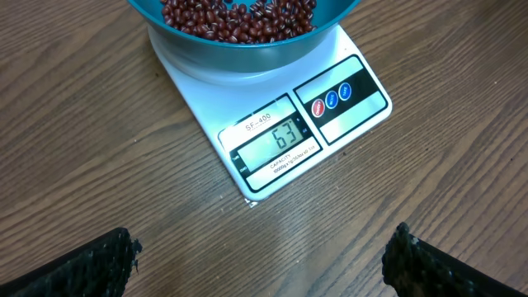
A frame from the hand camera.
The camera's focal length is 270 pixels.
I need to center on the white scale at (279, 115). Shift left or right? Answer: I'd say right.
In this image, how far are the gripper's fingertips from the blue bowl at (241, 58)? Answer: The gap is 10.6 cm.
